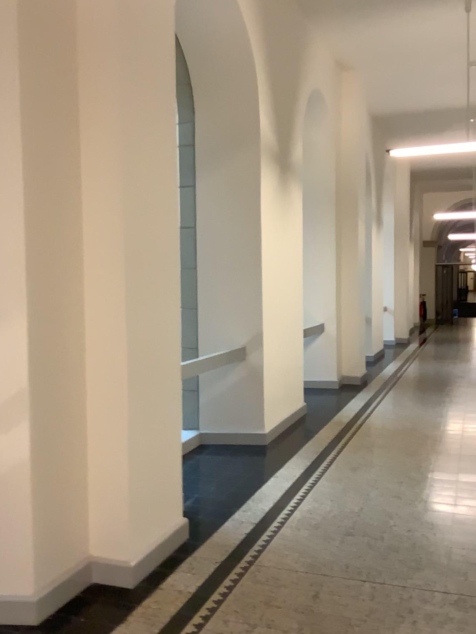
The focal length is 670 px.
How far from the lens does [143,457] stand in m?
3.56

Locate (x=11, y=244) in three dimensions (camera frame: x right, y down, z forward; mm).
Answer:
(-1033, -334, 3059)

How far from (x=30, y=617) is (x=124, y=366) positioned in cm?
124

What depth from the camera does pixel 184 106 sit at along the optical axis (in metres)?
3.97

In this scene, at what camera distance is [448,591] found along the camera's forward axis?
3.33 meters

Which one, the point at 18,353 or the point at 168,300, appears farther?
the point at 168,300

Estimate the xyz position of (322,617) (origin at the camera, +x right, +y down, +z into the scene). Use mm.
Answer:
(392, 1394, 3099)

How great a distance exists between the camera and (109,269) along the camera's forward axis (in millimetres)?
3404

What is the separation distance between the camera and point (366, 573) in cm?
355

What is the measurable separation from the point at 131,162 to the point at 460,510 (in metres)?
3.11

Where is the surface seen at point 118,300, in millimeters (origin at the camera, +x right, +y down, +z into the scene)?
(-608, -85, 3405)

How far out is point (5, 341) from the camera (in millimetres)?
3085

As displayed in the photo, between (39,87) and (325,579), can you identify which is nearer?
(39,87)

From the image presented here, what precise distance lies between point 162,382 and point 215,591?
3.74 ft

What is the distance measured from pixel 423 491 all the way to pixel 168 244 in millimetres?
2628

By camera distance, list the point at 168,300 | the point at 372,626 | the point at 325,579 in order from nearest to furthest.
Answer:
the point at 372,626
the point at 325,579
the point at 168,300

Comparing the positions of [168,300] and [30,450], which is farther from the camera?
[168,300]

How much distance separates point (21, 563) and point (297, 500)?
6.99ft

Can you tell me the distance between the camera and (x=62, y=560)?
3.34m

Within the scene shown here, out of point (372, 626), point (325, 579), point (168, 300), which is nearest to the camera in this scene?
point (372, 626)

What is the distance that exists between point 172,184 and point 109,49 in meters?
0.83

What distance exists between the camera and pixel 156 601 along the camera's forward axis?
327 cm

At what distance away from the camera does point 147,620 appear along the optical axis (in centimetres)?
310
